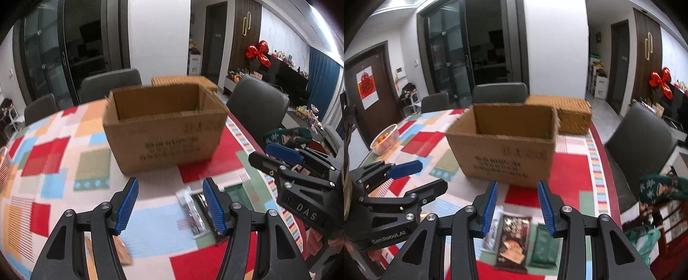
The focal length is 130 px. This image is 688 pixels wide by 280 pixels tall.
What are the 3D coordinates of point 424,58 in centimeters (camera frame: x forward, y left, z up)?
(123.2, 137.8, 132.3)

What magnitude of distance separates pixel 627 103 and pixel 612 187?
7.971ft

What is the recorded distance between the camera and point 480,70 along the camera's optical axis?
9.756 feet

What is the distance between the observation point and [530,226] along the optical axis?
0.228m

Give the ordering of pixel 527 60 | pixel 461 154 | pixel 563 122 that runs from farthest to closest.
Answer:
pixel 527 60 > pixel 563 122 > pixel 461 154

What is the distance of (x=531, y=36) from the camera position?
923mm

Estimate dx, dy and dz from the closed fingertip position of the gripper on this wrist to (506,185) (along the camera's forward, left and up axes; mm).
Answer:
(193, 30, -57)

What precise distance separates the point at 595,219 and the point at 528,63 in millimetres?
1382

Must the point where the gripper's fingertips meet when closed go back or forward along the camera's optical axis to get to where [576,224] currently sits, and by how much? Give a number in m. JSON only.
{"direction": "back", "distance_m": 0.067}

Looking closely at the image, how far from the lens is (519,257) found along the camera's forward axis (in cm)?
17.7

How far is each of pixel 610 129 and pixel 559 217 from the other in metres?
2.263

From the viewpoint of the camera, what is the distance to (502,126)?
382 millimetres

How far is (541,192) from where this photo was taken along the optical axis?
0.103 meters

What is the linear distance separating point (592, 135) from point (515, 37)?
1332mm

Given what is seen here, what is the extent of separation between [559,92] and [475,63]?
116.41 inches

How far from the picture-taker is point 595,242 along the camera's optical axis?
5.5cm

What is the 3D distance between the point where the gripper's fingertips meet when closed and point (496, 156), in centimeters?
13.5

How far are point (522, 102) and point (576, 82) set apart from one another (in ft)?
2.611

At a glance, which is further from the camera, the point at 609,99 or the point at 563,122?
the point at 609,99

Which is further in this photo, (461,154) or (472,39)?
(472,39)

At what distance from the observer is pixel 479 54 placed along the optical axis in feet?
9.276

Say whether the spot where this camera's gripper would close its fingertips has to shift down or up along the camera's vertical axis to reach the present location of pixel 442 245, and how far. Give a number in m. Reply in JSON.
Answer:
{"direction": "down", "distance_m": 0.024}

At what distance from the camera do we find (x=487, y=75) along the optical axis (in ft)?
9.969

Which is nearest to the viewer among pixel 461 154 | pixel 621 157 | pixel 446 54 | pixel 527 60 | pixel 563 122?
pixel 461 154

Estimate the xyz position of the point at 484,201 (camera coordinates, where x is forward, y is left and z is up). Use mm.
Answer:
(88, 24, -38)

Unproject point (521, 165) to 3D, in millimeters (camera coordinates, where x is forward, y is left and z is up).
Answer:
(255, -7, -33)

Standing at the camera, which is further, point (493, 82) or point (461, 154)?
point (493, 82)
